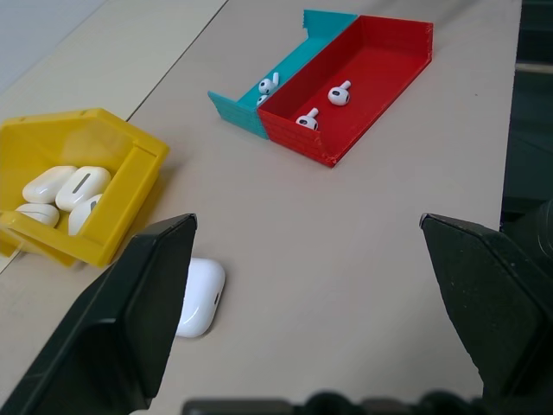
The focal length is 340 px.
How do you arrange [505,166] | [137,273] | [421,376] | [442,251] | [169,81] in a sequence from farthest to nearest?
[169,81]
[505,166]
[421,376]
[442,251]
[137,273]

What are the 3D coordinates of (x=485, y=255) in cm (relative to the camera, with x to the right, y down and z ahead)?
(4.6, 1.0, 7.2)

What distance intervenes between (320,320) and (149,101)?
0.326 metres

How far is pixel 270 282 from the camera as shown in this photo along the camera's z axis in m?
0.208

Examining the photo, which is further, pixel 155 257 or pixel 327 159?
pixel 327 159

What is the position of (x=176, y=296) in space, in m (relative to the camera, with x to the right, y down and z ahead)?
(-0.025, 0.022, 0.085)

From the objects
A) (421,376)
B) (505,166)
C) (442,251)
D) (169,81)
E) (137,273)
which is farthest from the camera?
(169,81)

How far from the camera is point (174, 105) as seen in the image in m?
0.367

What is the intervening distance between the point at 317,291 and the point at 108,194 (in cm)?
17.1

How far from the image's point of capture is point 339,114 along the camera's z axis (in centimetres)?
27.5

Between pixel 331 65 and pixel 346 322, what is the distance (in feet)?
0.749

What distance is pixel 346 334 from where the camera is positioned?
17.5 centimetres

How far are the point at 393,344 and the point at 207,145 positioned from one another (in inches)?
8.75

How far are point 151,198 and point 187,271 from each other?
0.209m

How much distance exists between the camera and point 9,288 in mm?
280

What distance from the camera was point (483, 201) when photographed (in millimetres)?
194

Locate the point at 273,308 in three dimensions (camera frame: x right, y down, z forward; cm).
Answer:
(-0.1, 5.8, 19.8)

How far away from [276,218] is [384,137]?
0.323ft

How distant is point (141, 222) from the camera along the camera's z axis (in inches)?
10.82

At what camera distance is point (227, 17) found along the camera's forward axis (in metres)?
0.467

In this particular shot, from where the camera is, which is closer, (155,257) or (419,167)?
(155,257)

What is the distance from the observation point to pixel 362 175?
23.2 centimetres
